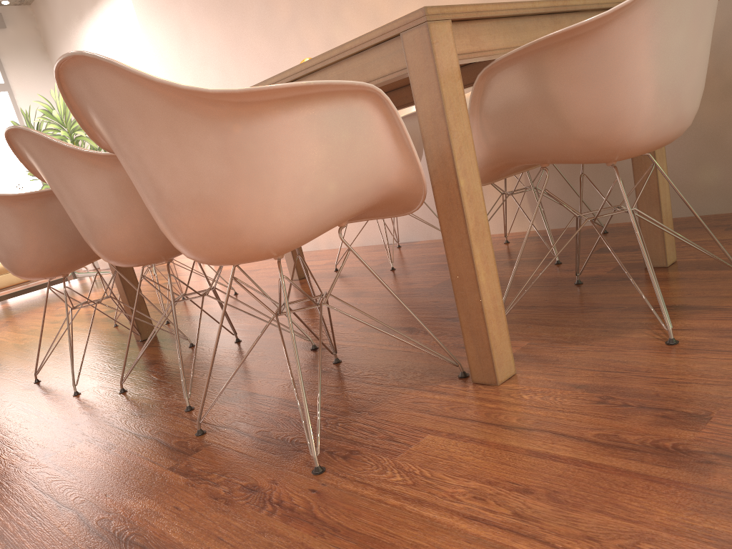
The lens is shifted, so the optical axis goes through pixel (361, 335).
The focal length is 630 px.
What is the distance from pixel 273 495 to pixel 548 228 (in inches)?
68.6

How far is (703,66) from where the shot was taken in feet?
4.71

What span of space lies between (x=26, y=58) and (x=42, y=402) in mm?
7725

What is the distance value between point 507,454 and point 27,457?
135 centimetres

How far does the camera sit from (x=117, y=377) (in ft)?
7.82

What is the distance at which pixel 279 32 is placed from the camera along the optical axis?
4036mm

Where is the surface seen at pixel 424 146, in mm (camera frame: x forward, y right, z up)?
(1351, 135, 406)

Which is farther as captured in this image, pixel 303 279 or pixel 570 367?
pixel 303 279

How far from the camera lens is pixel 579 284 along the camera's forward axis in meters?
2.08

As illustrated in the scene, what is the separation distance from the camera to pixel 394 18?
337 cm

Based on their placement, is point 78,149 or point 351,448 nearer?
point 351,448

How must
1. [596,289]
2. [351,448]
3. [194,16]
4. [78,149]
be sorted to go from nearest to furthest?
1. [351,448]
2. [78,149]
3. [596,289]
4. [194,16]

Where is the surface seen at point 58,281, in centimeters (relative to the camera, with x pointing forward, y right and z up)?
(602, -288, 52)

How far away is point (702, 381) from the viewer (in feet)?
4.04

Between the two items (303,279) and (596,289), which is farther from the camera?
(303,279)

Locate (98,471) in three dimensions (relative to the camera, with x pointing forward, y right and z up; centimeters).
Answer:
(154, -64, -33)

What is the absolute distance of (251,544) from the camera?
1063 mm

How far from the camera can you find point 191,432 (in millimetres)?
1640

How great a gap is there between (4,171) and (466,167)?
845cm

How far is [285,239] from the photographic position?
126cm

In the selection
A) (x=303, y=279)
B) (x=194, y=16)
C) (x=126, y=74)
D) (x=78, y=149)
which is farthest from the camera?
(x=194, y=16)

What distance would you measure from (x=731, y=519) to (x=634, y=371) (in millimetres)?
543

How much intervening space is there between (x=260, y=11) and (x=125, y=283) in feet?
7.45
